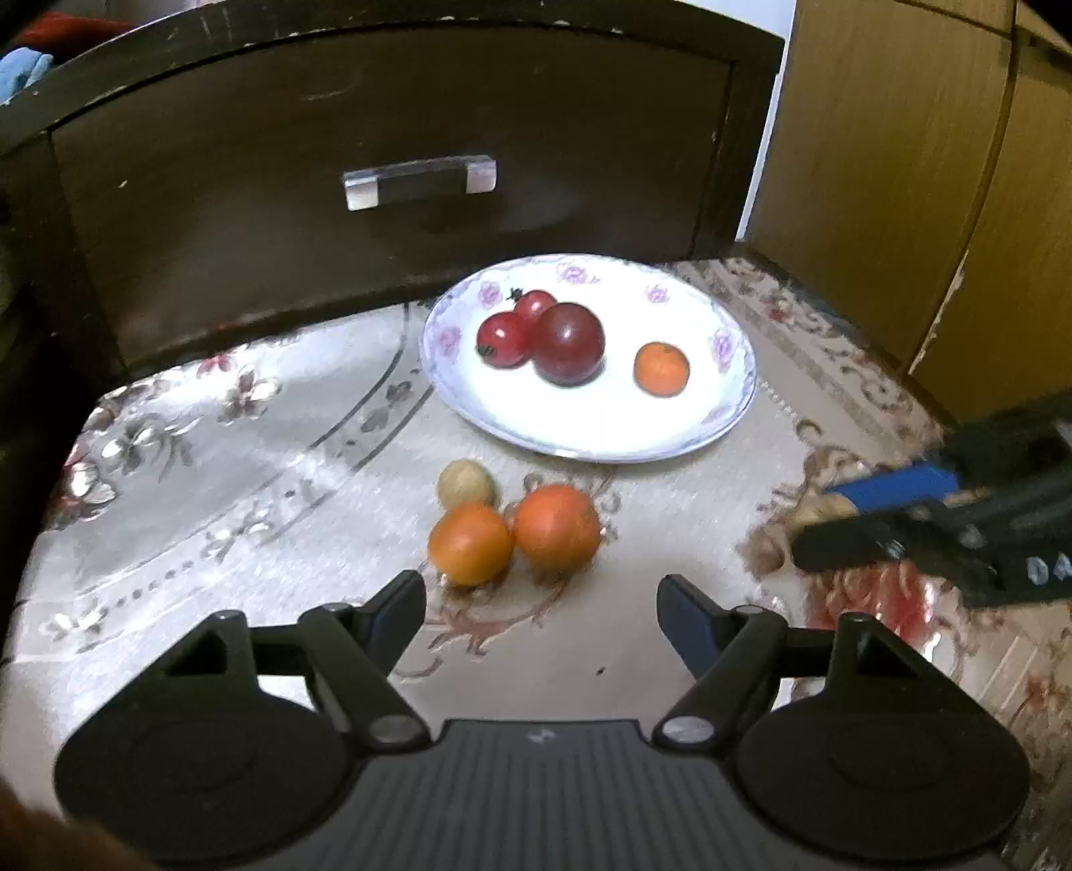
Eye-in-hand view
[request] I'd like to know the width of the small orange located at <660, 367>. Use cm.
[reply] Roughly 3.1 centimeters
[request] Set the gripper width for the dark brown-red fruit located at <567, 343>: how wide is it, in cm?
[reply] Roughly 3.9 centimeters
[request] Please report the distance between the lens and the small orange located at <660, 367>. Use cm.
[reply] Roughly 25.6 centimeters
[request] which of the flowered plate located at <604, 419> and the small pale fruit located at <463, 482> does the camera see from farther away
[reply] The flowered plate
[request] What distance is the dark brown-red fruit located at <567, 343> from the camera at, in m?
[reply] Roughly 0.247 meters
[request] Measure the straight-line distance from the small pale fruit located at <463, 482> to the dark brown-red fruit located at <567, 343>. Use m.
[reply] Roughly 0.092 meters
